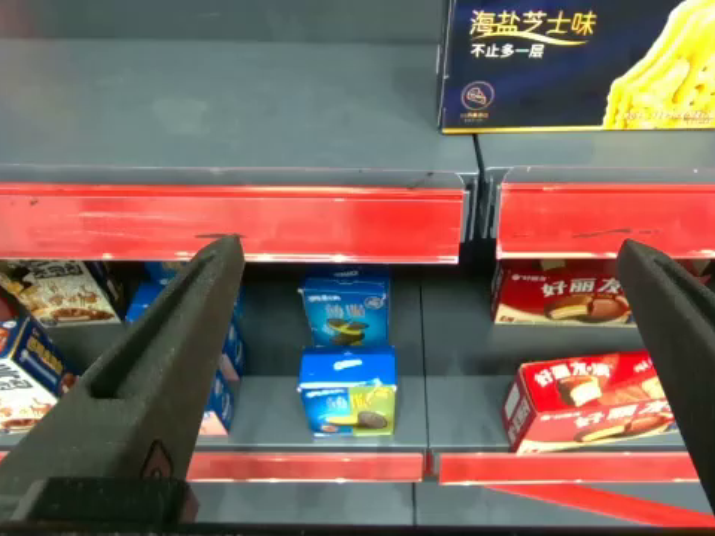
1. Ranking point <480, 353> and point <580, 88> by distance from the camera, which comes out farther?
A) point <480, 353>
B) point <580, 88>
A)
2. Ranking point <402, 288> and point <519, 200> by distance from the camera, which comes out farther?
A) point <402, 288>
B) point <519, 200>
A)
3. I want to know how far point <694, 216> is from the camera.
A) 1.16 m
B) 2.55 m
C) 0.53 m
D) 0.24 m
D)
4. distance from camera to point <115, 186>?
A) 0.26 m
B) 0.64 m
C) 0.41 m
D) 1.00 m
A)
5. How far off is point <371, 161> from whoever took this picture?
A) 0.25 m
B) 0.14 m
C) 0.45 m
A)
